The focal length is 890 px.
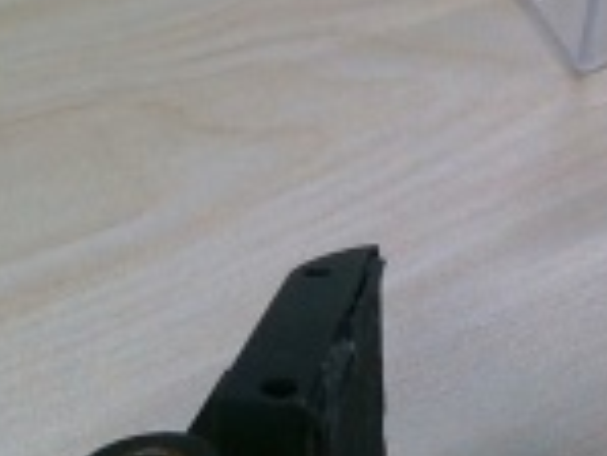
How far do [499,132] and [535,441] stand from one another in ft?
0.197

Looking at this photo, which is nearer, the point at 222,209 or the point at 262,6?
the point at 222,209

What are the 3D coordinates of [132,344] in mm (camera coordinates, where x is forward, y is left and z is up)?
(148, 26, -19)

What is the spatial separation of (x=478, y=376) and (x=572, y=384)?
15mm

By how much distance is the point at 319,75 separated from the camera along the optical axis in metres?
0.175

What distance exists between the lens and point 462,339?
5.43 inches

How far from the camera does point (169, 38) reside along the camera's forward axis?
0.609 feet

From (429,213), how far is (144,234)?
0.159 feet

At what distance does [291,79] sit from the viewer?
0.175 metres

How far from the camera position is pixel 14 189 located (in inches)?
6.65

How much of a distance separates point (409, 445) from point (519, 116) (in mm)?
67

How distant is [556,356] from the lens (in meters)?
0.134

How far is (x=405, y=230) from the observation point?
152 millimetres

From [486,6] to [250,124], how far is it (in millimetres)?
54

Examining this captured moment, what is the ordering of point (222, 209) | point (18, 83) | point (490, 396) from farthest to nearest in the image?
point (18, 83) > point (222, 209) > point (490, 396)

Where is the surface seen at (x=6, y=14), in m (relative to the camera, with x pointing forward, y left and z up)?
(0.195, 0.057, 0.042)

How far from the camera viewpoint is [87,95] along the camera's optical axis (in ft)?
0.590

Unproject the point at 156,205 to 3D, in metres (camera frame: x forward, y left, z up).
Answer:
(0.163, 0.024, 0.004)

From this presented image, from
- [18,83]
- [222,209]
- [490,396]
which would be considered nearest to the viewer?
[490,396]

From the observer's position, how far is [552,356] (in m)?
0.134

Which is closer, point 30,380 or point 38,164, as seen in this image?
point 30,380

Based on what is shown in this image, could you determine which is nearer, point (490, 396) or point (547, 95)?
point (490, 396)

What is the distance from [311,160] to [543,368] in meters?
0.057
